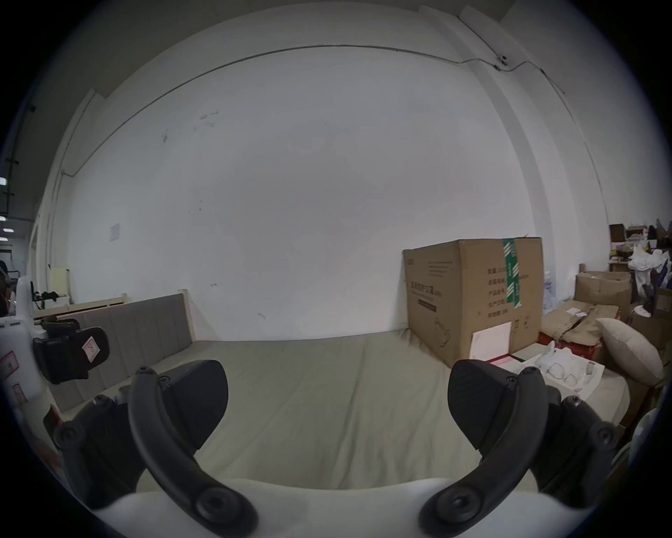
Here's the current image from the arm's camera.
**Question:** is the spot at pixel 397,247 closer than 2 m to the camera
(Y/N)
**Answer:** Y

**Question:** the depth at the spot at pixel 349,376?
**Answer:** It's roughly 70.5 cm from the lens.

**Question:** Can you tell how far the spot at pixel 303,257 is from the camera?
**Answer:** Maybe 118.6 cm.

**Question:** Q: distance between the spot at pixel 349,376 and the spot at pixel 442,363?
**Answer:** They're about 39.1 cm apart.

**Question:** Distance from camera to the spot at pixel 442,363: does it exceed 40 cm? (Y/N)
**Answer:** Y

